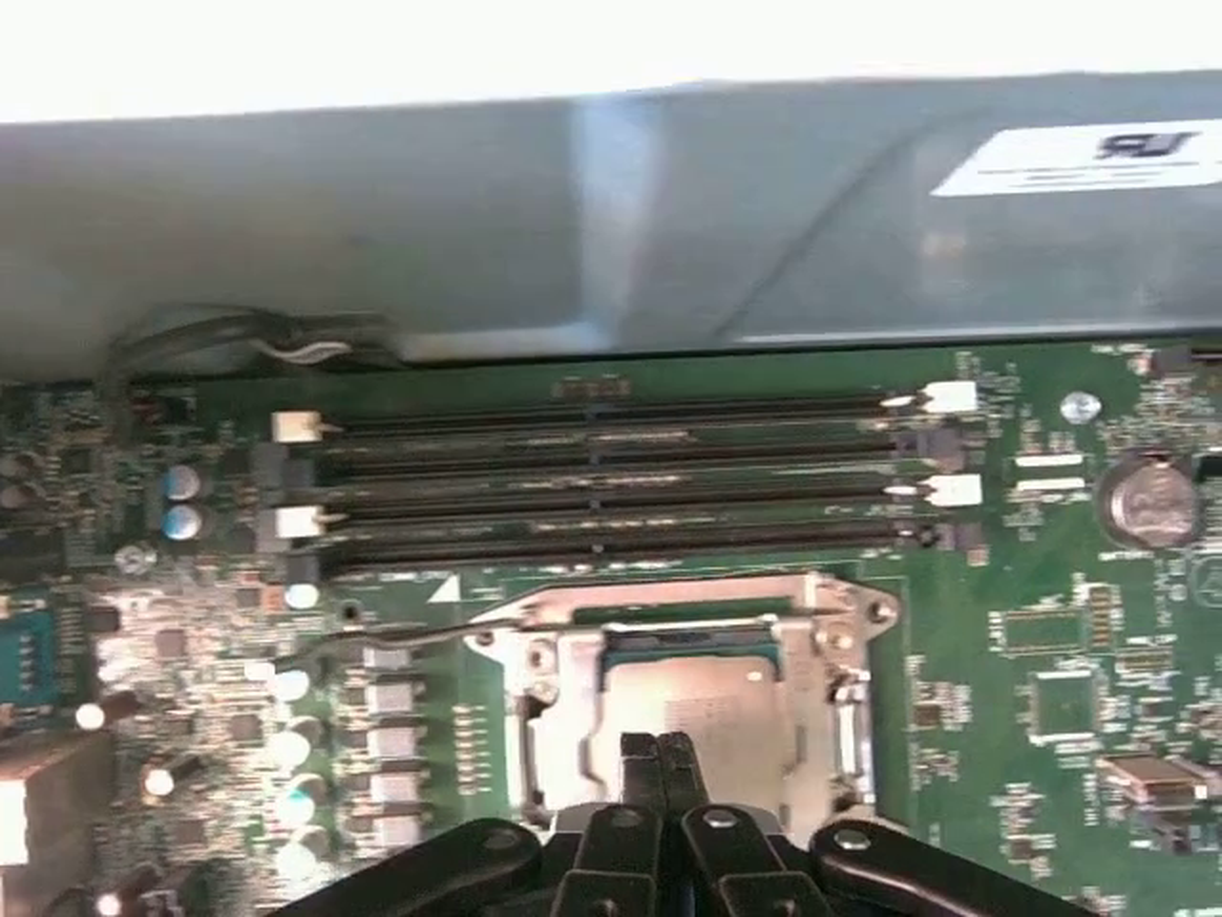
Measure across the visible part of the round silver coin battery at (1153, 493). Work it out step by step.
True size ≈ 2.0 cm
Endpoints: (1153, 463), (1153, 547)
Apparent size = 547 − 463 = 84 px
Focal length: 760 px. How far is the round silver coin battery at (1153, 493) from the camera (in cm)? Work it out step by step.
Depth = focal length × true size / apparent size = 760 × 2.0 / 84 = 18.1 cm
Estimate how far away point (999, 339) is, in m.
0.180
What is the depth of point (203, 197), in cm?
8.6
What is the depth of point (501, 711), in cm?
17.9
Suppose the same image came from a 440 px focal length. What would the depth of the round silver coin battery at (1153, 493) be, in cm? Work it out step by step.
Depth = focal length × true size / apparent size = 440 × 2.0 / 84 = 10.5 cm
